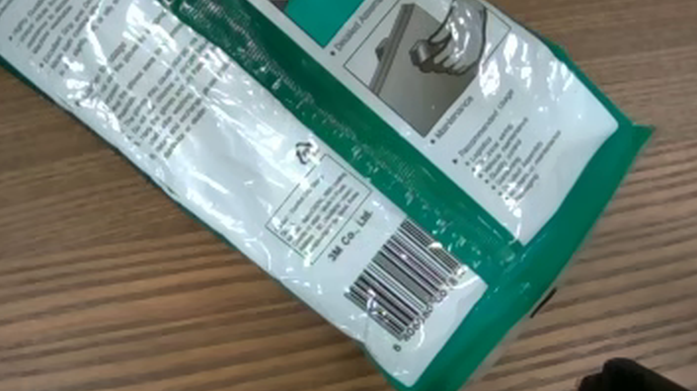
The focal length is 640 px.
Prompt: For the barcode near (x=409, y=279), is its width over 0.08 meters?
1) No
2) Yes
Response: 1

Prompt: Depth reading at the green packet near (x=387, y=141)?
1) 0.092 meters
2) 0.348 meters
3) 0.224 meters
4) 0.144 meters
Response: 3

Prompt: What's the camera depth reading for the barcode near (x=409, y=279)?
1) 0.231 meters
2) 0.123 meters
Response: 1

